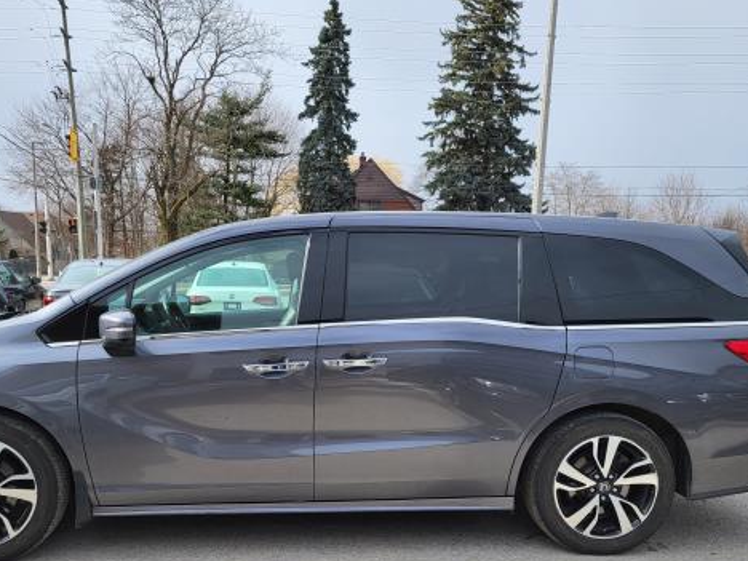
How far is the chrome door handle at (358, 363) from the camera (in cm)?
359.1
